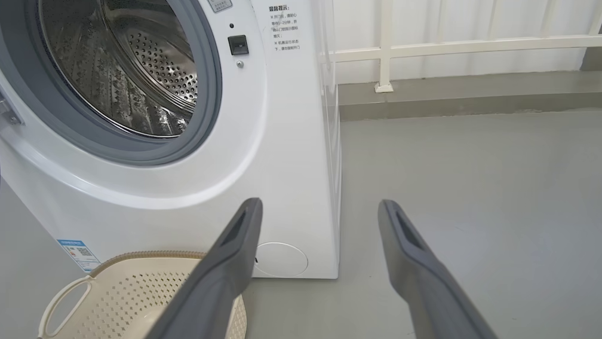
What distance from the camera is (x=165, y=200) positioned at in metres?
0.49

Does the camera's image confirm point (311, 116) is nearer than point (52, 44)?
Yes

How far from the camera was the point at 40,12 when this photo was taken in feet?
1.30

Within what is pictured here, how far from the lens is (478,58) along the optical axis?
43.52 inches

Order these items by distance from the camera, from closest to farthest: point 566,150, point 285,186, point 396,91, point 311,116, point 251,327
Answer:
point 311,116 → point 285,186 → point 251,327 → point 566,150 → point 396,91

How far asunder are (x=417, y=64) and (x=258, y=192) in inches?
39.43

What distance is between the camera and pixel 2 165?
484 millimetres

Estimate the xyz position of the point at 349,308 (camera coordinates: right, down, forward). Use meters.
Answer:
(0.084, 0.242, 0.519)

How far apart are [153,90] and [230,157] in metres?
0.29

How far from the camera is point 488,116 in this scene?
102.4cm

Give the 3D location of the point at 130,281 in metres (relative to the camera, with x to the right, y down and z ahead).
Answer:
(-0.306, 0.201, 0.539)

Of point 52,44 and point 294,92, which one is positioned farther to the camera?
point 52,44

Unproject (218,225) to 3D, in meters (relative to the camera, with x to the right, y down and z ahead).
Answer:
(-0.136, 0.092, 0.495)

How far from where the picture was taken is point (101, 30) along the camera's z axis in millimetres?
516

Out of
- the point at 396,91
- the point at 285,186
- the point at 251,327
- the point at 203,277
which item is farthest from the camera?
the point at 396,91

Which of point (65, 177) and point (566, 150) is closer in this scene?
point (65, 177)

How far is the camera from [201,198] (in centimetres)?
46.7

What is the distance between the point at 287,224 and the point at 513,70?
1169 mm

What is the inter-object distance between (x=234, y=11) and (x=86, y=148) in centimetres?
33.3

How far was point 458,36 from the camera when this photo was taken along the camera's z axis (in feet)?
3.31

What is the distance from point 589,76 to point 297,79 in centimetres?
131.2

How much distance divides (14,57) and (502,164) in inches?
40.61

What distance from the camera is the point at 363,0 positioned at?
97.6 centimetres
